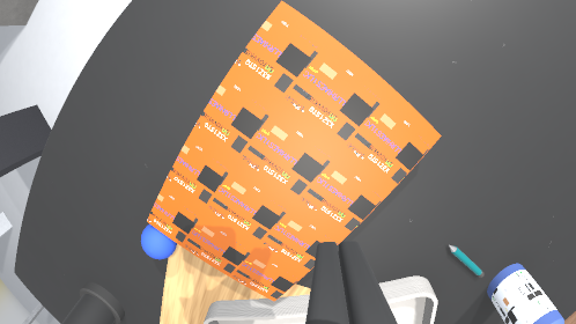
For this image, determine the depth of the ball seen at (x=156, y=243). Answer: 232mm
For the book seen at (x=288, y=156) and the pen seen at (x=466, y=260), which is farther from the camera? Answer: The pen
In this picture, how far from the camera is the bottle seen at (x=530, y=316)? Answer: 178mm
